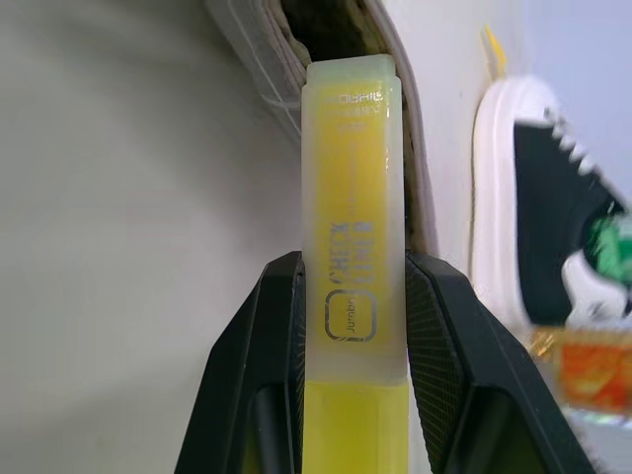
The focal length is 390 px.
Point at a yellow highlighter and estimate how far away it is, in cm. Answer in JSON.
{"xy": [356, 387], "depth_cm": 9.0}
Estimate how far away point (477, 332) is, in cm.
6.3
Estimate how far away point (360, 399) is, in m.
0.090
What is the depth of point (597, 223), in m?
0.303
